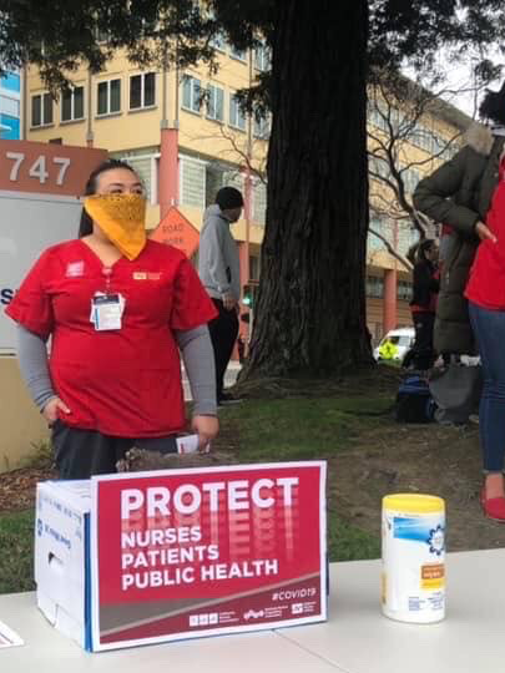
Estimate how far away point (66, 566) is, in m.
1.842
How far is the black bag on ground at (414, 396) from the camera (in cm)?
657.8
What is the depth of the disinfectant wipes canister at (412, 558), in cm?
186.4
